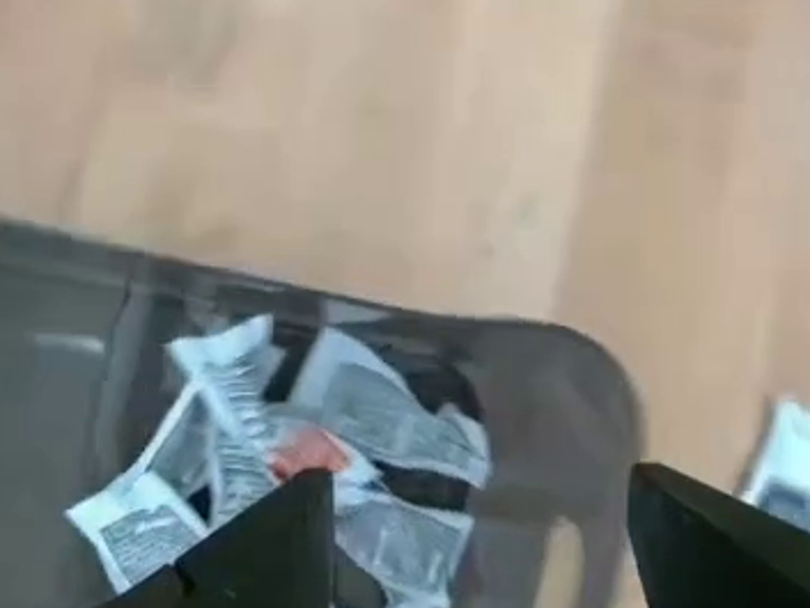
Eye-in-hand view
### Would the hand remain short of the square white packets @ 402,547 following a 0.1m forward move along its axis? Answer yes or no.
no

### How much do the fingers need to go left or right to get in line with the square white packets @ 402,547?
left 0.012m

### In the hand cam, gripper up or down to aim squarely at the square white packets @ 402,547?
down

